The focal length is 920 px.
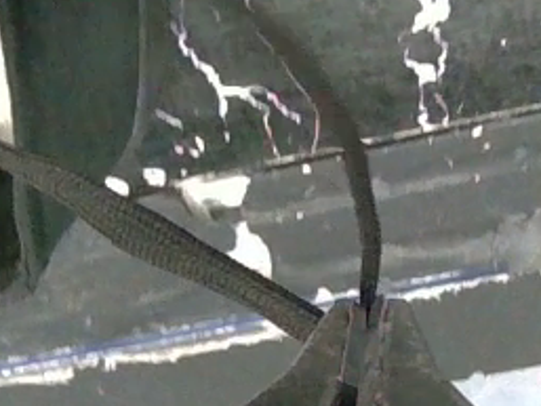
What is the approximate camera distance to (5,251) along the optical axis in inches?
8.69

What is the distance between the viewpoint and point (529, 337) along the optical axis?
33.0 cm

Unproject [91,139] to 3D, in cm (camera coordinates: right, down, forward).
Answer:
(-4.1, -1.5, 22.9)

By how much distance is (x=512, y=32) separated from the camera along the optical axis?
0.244m

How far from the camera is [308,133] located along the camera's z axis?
27.4 centimetres

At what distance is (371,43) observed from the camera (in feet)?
0.823

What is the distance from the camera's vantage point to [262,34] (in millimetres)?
252

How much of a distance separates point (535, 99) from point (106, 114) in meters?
0.120

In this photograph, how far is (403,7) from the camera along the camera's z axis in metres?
0.242

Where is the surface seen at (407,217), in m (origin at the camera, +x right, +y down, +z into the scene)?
(0.046, 0.005, 0.295)

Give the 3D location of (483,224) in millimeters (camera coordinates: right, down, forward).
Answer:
(71, 7, 295)

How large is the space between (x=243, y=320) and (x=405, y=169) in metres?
0.090

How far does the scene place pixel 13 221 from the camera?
0.218m

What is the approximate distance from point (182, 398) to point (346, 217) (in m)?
0.115

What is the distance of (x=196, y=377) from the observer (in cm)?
35.6
